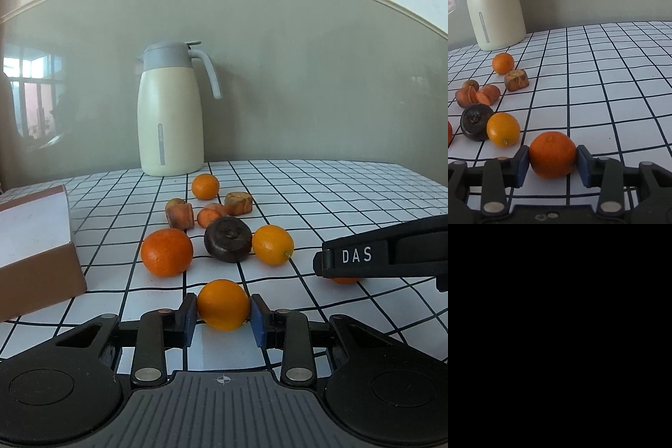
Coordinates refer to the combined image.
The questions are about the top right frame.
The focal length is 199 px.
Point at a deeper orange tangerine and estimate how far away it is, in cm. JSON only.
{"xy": [552, 154], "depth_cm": 12.3}
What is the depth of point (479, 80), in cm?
34.0
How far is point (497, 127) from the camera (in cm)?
18.3
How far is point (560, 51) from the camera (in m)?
0.385
